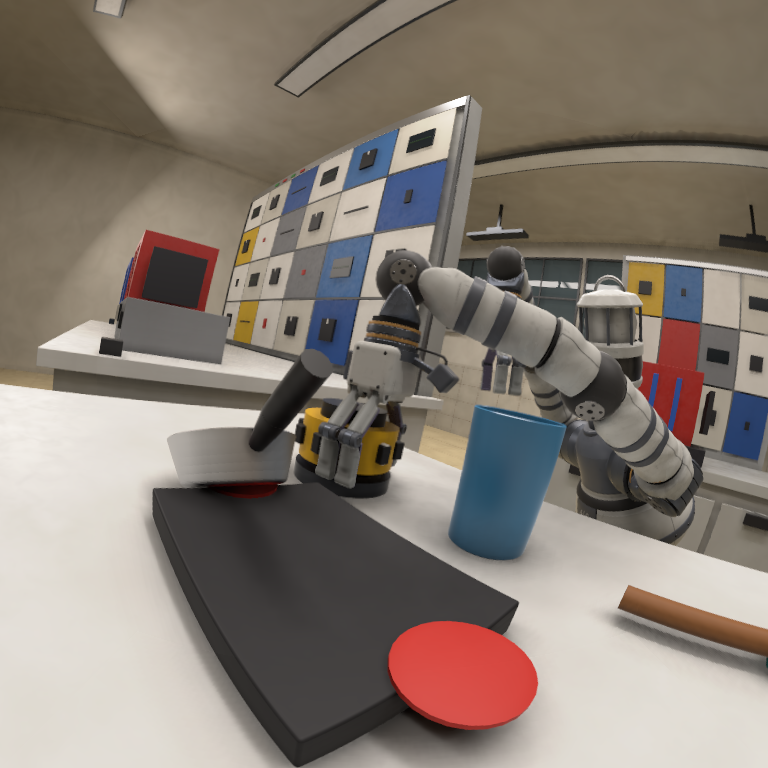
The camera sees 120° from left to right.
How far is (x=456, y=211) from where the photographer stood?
177.1 centimetres

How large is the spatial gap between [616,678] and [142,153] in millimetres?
6154

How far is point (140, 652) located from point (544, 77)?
352.7cm

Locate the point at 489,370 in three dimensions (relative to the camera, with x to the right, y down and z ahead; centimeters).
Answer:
(20.1, -2.6, 67.7)

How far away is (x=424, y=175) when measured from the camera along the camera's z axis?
74.41 inches

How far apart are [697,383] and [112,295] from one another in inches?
236.25

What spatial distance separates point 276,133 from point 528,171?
3.094 meters

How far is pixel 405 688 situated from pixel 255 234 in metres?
4.166

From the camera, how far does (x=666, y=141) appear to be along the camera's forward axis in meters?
2.028

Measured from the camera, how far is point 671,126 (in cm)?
189.3

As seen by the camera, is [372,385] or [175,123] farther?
[175,123]

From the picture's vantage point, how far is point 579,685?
135 mm

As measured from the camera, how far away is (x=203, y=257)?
1.810m

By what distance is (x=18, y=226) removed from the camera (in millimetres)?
2738

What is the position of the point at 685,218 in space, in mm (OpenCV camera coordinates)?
(3727, -2046, 3100)

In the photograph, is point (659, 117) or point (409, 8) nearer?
point (409, 8)

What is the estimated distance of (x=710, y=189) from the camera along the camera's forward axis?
236.5 cm

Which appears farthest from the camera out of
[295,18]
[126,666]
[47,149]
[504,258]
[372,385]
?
[47,149]

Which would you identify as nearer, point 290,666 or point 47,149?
point 290,666

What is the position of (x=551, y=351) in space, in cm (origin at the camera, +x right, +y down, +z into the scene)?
(18.3, -3.5, 37.0)

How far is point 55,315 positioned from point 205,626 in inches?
216.97

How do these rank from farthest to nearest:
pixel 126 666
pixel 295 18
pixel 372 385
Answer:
pixel 295 18 → pixel 372 385 → pixel 126 666

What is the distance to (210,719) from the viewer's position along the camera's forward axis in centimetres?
9.1
